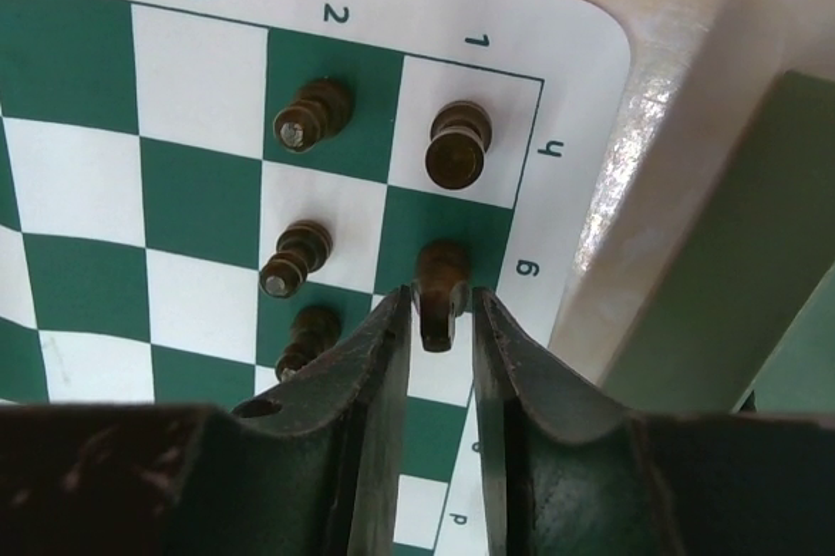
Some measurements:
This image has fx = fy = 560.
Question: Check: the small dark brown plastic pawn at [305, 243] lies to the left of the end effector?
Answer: yep

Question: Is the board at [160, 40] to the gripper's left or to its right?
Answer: left

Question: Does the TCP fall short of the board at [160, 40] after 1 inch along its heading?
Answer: yep

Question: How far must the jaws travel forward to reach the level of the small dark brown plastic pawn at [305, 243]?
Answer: 0.017 metres

